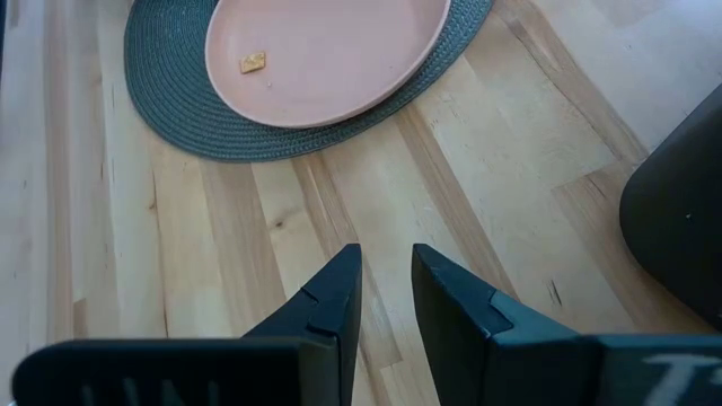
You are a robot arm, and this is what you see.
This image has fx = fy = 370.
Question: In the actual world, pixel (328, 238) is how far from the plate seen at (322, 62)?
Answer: Straight line: 13.6 cm.

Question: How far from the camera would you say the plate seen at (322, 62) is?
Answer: About 28.0 cm from the camera.

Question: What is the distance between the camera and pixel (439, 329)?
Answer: It's 8.5 cm away.

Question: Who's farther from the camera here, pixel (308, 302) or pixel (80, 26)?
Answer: It would be pixel (80, 26).

